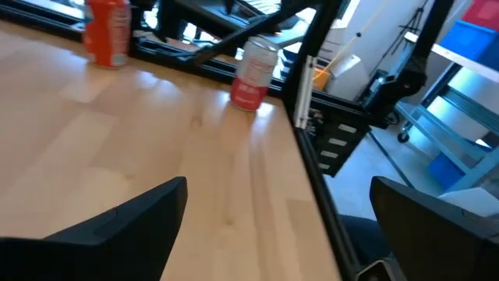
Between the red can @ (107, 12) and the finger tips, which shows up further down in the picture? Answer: the finger tips
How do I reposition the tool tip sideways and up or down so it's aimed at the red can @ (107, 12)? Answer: 22.8 cm to the left, then 11.2 cm up
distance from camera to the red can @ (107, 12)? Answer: around 37.7 cm
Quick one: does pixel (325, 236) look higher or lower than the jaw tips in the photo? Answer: lower
